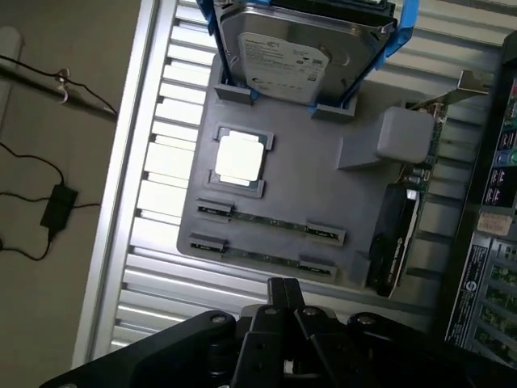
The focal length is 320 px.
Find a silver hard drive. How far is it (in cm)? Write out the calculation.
Location: (295, 56)
Edges: (223, 49), (373, 61)
Span in the image = √((373 - 223)² + (61 - 49)²) = 150 px
Physical span ≈ 10.1 cm
Depth = focal length × physical span / span in the image = 320 × 10.1 / 150 = 21.5 cm
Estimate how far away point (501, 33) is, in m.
0.316
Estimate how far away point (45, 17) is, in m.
1.200
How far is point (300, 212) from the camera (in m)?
0.317
